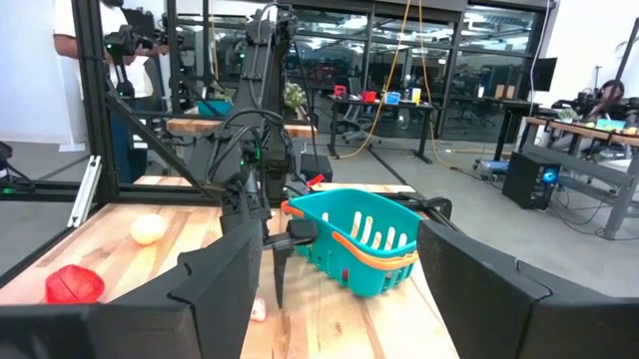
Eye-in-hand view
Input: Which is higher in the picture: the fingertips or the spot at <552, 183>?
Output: the spot at <552, 183>
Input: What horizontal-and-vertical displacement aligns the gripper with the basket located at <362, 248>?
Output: right 0.045 m, down 0.181 m
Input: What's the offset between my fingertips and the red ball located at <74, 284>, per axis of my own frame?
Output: left 0.304 m, down 0.198 m, forward 0.216 m
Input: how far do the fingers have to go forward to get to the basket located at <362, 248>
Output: approx. 0.271 m
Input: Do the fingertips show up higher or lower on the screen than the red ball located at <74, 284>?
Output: higher
